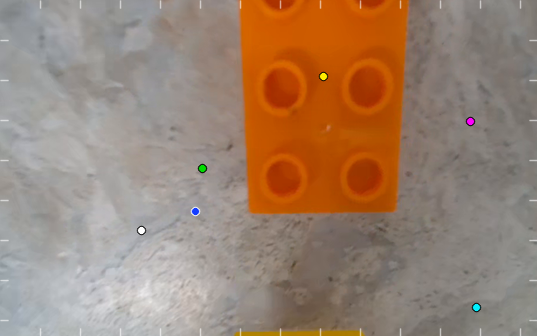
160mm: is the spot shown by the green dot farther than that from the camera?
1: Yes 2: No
2
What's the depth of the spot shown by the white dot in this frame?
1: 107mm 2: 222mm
1
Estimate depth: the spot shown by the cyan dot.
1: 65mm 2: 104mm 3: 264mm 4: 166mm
2
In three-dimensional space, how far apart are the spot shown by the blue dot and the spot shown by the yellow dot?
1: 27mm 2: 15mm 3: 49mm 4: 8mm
3
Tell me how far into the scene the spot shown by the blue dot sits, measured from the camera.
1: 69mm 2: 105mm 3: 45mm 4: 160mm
2
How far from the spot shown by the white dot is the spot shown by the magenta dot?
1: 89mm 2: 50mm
1
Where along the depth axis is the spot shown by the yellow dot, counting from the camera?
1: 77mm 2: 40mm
1
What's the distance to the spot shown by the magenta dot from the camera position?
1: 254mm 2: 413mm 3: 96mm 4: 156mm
3
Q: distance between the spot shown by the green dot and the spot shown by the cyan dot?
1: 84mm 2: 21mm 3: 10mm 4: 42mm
1
